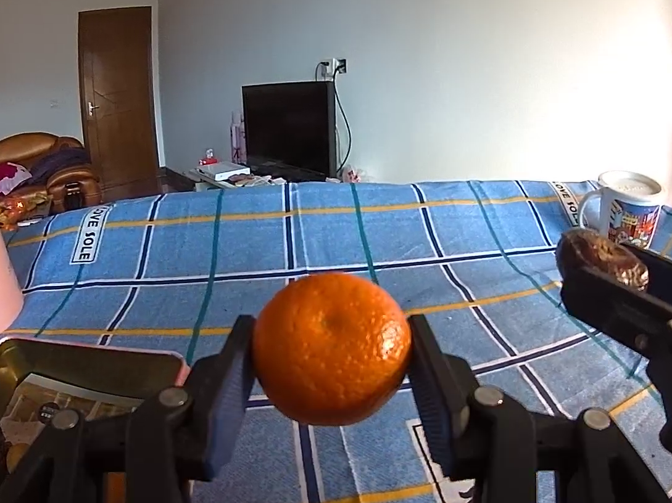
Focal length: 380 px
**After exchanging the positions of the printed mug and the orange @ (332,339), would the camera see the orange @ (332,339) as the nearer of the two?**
no

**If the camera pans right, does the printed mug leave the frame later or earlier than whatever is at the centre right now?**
later

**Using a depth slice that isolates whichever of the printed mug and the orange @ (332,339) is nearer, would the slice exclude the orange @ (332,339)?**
no

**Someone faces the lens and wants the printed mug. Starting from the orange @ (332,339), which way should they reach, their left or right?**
left

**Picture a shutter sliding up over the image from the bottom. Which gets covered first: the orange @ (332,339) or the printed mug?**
the orange

